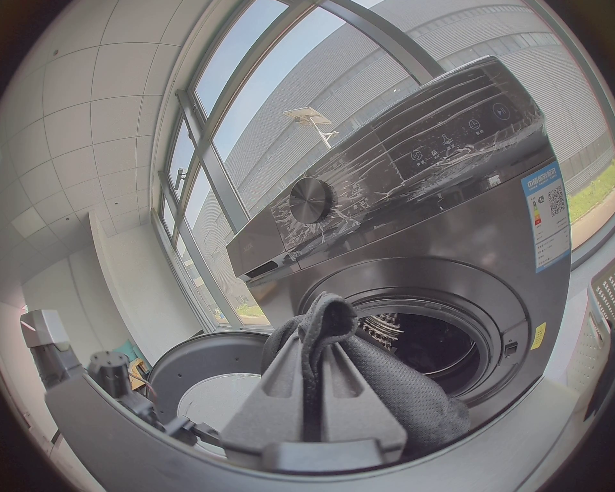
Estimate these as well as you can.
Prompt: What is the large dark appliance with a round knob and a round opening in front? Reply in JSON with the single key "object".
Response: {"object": "washing machine"}

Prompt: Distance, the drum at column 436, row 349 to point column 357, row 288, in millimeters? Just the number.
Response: 324

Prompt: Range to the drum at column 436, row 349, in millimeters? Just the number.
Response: 309

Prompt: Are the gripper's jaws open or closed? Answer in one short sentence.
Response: The jaws are closed, pinching something between them.

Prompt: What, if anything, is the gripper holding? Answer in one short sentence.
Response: The gripper is holding a piece of dark fabric.

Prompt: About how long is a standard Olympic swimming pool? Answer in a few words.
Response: 50 metres

